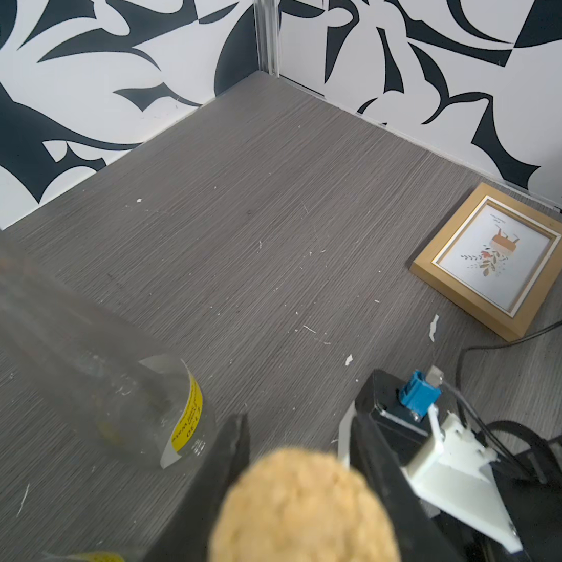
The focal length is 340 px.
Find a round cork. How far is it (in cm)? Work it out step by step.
Pixel: (302, 509)
Edge pixels: (222, 505), (381, 505)
Span in pixels = 381 - 222 = 159 px
Actual span: about 3.0 cm
Distance = focal length * actual span / span in pixels = 340 * 3.0 / 159 = 6.4 cm
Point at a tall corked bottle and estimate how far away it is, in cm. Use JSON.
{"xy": [125, 392], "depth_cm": 20.1}
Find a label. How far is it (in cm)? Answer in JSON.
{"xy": [187, 424], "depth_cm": 25.7}
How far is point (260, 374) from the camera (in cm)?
38.1
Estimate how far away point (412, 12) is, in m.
0.554
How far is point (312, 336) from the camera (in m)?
0.407
